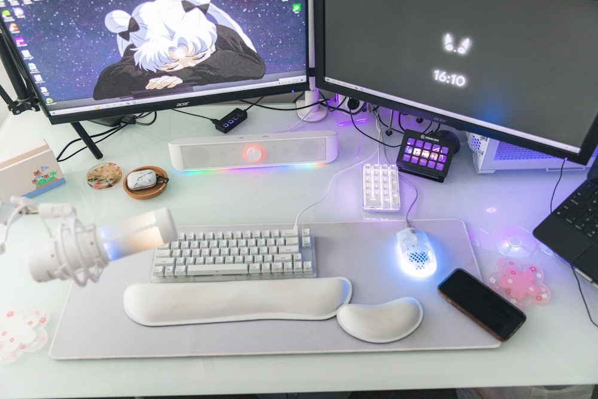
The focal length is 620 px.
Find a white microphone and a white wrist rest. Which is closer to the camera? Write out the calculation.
White microphone: pixel (94, 243), depth: about 91.2 cm
White wrist rest: pixel (237, 300), depth: about 112.5 cm
Depths: 91.2 < 112.5
Answer: white microphone
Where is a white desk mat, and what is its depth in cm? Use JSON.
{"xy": [333, 259], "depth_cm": 119.9}
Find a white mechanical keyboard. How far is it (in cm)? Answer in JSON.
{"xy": [235, 254], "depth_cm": 118.6}
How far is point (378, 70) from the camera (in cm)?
125.7
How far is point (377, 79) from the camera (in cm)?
127.2
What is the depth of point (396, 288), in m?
1.151
